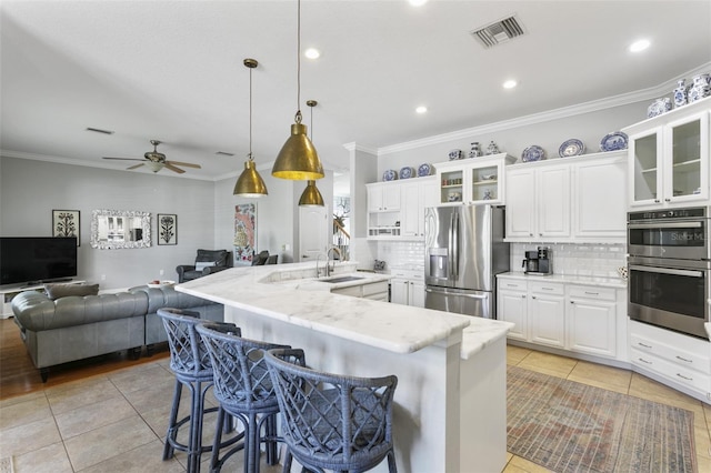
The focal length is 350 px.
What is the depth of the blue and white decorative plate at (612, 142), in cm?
378.1
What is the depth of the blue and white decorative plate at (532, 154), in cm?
436.7
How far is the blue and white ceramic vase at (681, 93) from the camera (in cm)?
298.0
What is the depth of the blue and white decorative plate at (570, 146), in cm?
409.8
